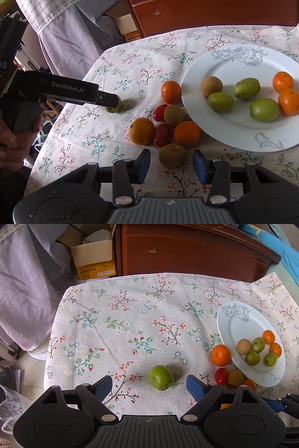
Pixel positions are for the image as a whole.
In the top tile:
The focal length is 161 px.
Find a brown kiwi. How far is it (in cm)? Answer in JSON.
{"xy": [172, 156], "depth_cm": 15.7}
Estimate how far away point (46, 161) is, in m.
0.231
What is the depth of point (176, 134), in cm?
17.7
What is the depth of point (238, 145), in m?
0.153
